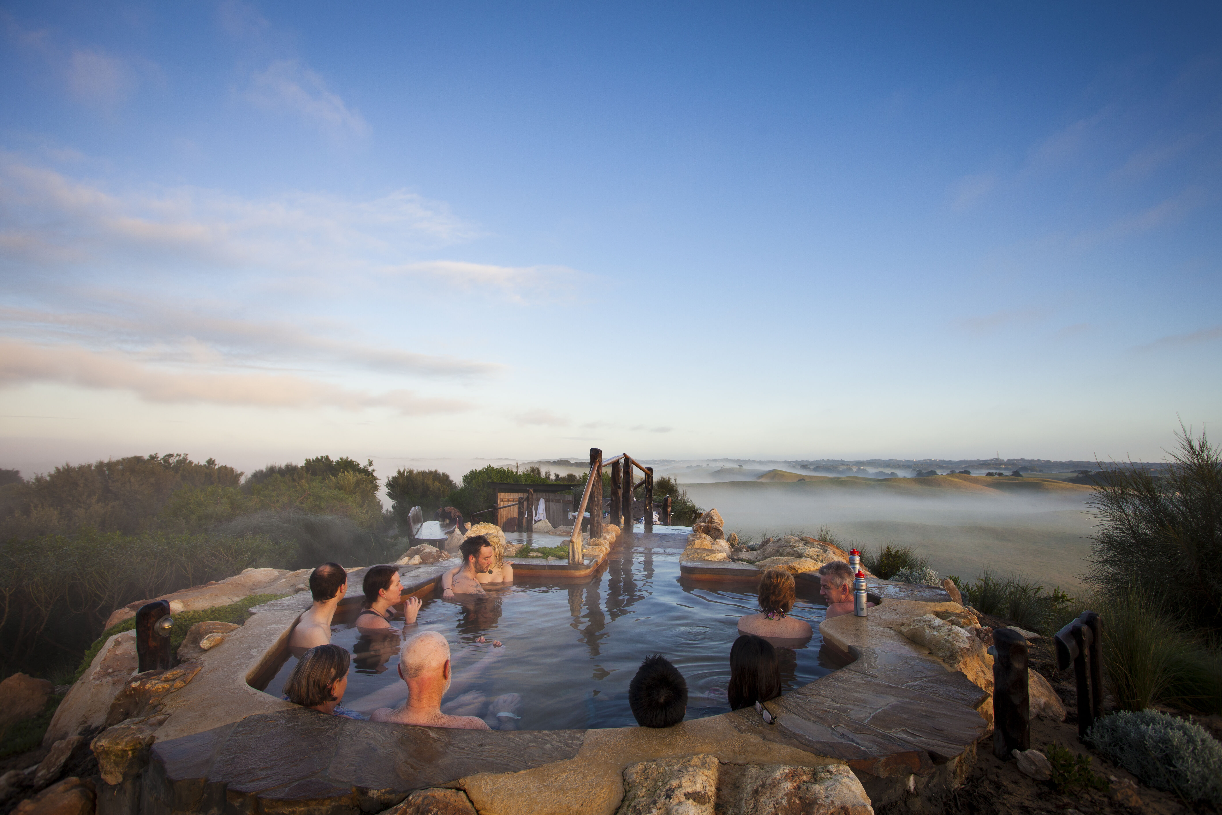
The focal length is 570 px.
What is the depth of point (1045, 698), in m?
3.994
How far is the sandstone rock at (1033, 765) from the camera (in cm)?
318.0
